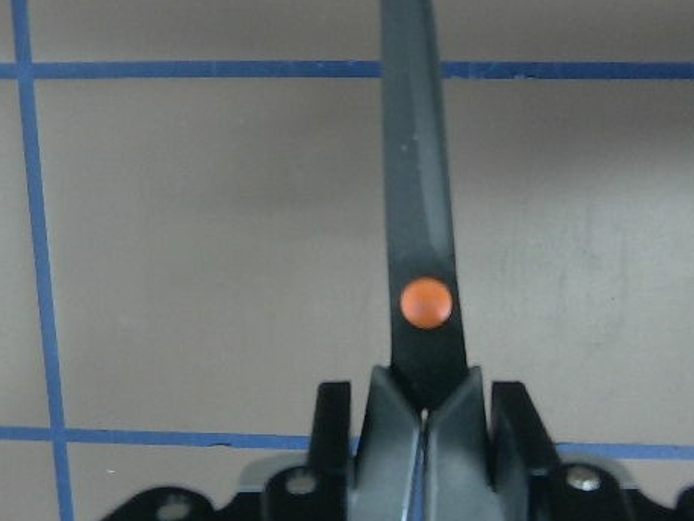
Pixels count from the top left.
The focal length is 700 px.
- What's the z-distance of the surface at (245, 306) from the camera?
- Estimated at 45.0 centimeters.
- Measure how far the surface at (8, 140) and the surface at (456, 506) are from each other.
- Estimated: 39.6 centimeters.
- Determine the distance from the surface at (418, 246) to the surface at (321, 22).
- About 29.8 centimeters.
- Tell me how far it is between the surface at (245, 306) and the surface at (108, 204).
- Looks like 10.6 centimeters.
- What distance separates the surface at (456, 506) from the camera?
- Close to 14.5 centimeters.
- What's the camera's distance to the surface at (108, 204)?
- Roughly 44.3 centimeters.
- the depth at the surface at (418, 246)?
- Roughly 14.6 centimeters from the viewpoint.
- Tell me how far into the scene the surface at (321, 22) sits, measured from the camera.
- I'd estimate 40.9 centimeters.
